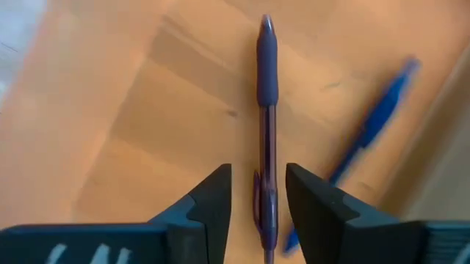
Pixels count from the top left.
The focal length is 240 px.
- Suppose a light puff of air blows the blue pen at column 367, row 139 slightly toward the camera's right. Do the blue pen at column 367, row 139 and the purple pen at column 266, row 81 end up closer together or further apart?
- further apart
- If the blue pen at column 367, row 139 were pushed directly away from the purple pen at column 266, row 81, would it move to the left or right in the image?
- right
